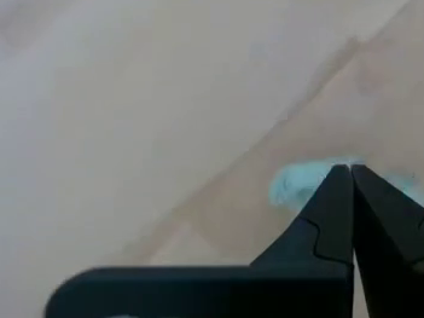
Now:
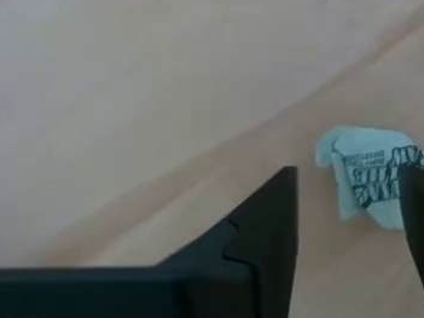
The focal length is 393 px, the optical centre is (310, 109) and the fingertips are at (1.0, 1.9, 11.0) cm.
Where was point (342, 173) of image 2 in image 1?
[298, 206]
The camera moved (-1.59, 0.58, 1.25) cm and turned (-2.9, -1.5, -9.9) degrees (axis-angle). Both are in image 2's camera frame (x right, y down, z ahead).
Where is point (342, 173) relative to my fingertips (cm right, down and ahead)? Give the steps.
In image 1: (298, 206)
Lens distortion: small
With the camera's turn undone = (298, 206) rotated by (2.9, 1.5, 9.9) degrees = (294, 183)
Disparity in x = 294 − 342 = -48 px
Pixels from centre = 294 − 310 = -16 px
Depth = (focal length × move right − pixels from centre × move ahead) / disparity = (393 × (-1.59) − (-16) × 1.25) / (-48) = (-624.87 − (-20)) / (-48) = -604.87 / (-48) = 12.6 cm
Right of the camera = (x − centre x) × depth / focal length = (342 − 310) × 12.6 / 393 = 1.0 cm
Down from the camera = (y − centre y) × depth / focal length = (173 − 109) × 12.6 / 393 = 2.1 cm
Offset = (right, down, depth) − fingertips = (1.0, 2.1, 12.6) − (1.0, 1.9, 11.0) = (0.0, 0.2, 1.6) cm
Between the fingers? maybe
